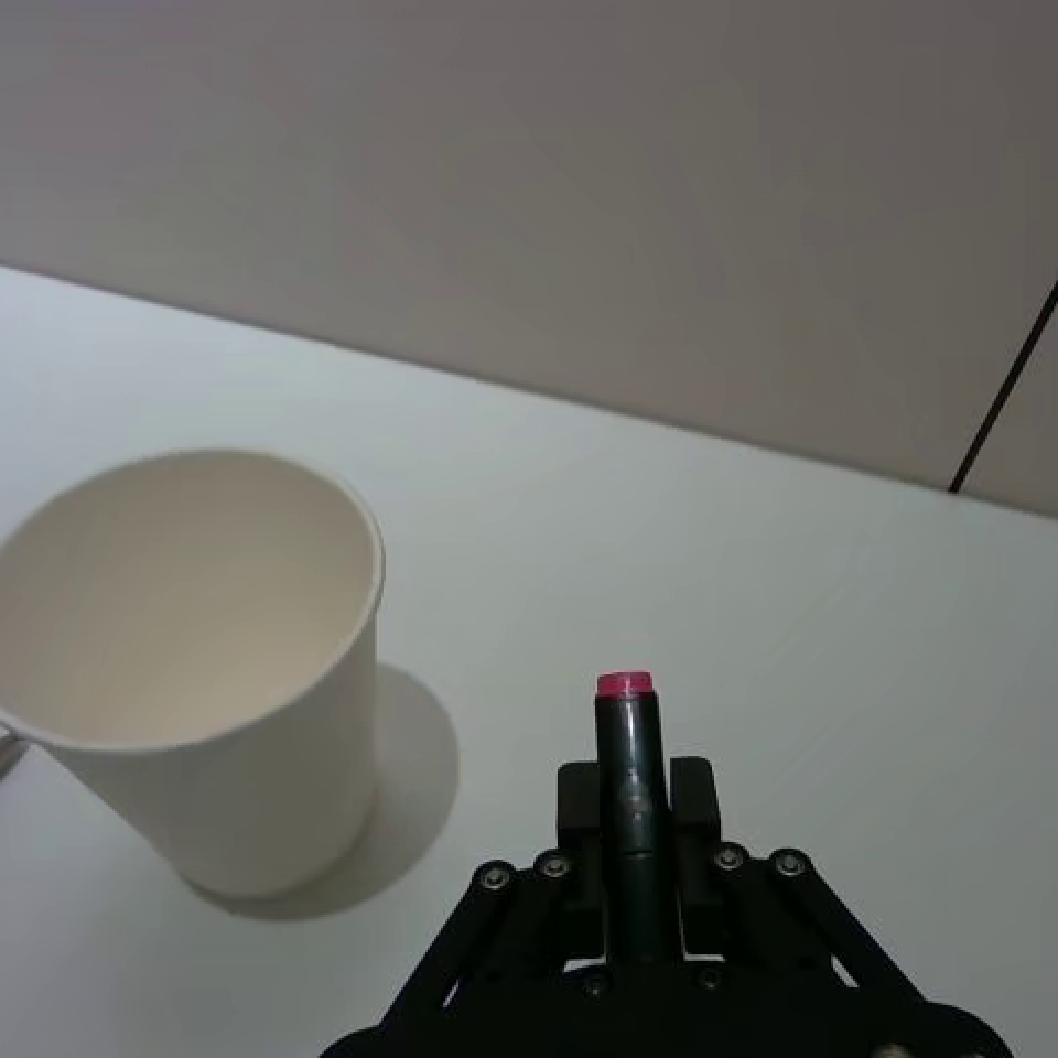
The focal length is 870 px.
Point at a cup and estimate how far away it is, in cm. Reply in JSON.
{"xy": [168, 629], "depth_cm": 24.0}
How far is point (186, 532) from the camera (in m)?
0.23
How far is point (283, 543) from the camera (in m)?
0.23
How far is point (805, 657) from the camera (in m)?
0.34
